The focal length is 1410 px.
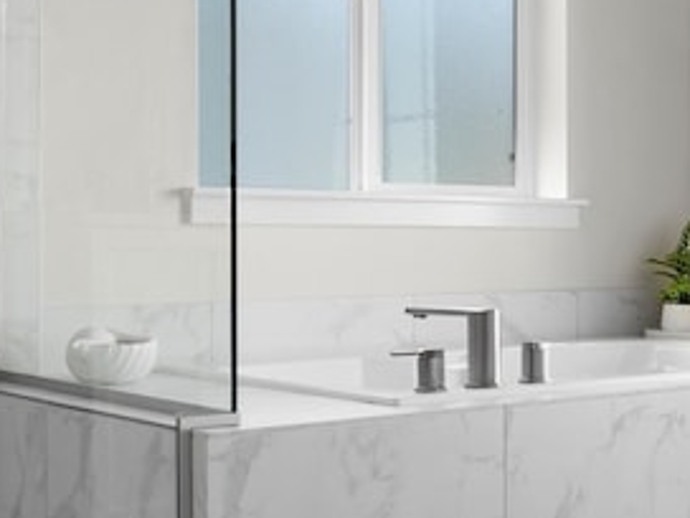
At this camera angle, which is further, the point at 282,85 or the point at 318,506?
the point at 282,85

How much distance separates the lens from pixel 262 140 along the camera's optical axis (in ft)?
11.6

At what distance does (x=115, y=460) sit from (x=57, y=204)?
20.4 inches

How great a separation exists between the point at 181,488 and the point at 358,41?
1.74 m

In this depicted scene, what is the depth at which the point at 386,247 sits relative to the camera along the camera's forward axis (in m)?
3.64

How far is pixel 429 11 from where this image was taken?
386 centimetres

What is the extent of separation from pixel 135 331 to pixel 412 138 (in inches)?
61.7

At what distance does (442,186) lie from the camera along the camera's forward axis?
3860 mm

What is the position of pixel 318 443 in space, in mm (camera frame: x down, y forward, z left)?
(301, 2319, 43)

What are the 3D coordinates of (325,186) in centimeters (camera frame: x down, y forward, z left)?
(-19, 364, 5)

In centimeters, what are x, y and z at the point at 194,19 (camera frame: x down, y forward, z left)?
(-40, 240, 25)

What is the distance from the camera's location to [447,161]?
12.7 ft

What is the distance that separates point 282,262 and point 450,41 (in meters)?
0.88

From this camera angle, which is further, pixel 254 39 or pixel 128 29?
pixel 254 39

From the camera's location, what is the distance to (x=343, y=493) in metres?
2.34

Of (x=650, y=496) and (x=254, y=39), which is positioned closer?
(x=650, y=496)

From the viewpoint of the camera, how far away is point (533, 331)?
3.91m

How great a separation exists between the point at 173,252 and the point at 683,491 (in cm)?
116

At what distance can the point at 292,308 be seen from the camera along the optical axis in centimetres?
348

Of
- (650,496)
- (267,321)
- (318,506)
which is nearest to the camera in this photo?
(318,506)

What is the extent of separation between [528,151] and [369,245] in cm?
69

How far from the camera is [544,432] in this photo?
8.51 ft

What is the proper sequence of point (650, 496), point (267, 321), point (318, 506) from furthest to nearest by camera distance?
1. point (267, 321)
2. point (650, 496)
3. point (318, 506)
